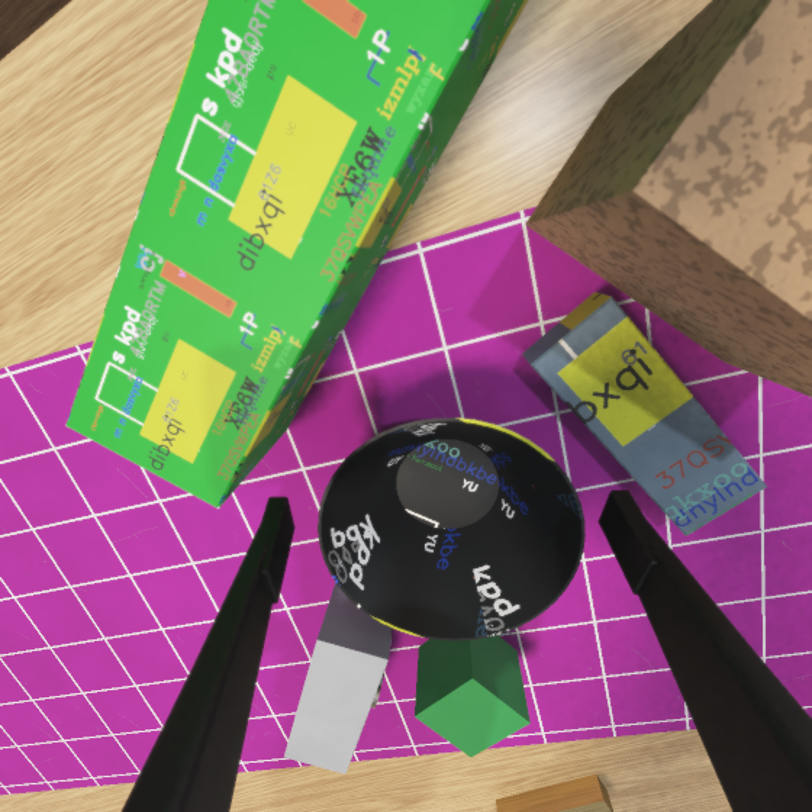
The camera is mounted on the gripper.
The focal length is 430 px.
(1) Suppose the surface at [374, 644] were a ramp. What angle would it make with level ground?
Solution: 90 deg
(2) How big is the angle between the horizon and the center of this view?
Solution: 69 deg
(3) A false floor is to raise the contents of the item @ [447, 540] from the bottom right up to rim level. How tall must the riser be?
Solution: 4.2 centimeters
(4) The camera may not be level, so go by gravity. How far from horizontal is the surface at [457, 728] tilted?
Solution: 0 deg
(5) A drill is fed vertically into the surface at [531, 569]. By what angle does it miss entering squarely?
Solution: 58 deg
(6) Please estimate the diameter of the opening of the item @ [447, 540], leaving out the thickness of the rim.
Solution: 10.1 centimeters
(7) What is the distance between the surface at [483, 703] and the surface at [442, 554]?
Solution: 7.2 centimeters
